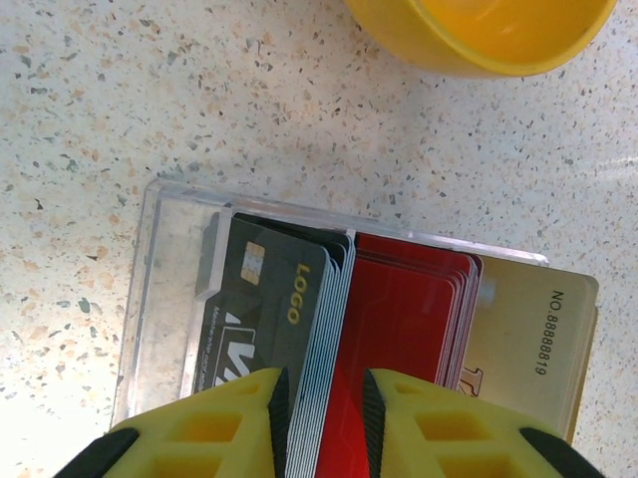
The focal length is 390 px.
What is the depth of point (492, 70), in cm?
11.0
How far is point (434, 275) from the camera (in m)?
0.106
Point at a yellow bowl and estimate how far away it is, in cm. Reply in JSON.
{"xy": [453, 37], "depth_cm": 10.2}
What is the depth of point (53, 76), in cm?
11.5
